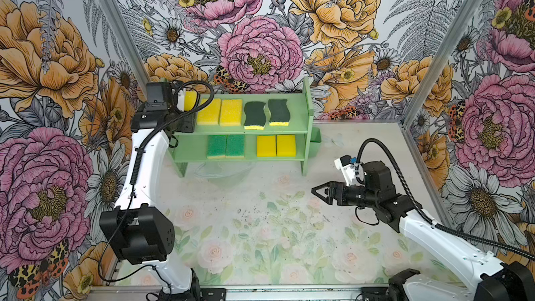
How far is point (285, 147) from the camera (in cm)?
95.2
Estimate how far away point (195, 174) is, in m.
1.05
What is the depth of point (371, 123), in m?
1.27
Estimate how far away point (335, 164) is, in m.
0.77
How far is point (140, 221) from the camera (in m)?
0.44
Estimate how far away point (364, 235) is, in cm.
88.6
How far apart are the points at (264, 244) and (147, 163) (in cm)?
51.9
